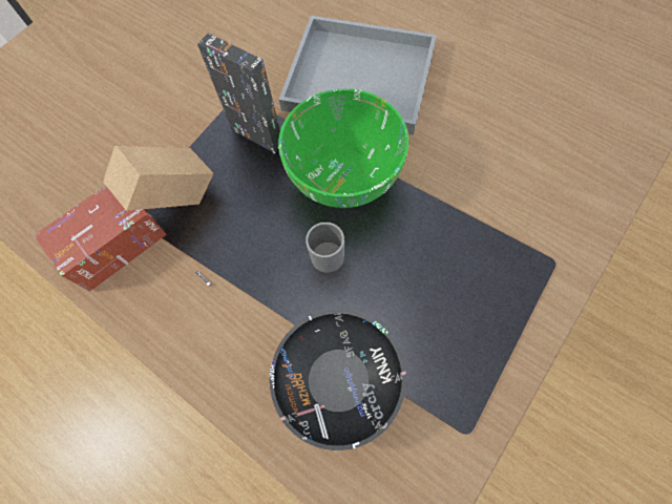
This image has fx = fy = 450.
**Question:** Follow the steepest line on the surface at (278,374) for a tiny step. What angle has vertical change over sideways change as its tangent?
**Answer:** 53°

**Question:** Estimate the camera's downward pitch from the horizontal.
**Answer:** 67°

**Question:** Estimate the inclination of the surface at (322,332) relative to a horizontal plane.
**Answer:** 44°

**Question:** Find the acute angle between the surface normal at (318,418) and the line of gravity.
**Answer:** 40°

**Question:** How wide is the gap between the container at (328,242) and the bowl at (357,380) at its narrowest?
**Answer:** 0.05 metres

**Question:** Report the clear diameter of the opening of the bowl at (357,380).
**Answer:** 0.12 metres

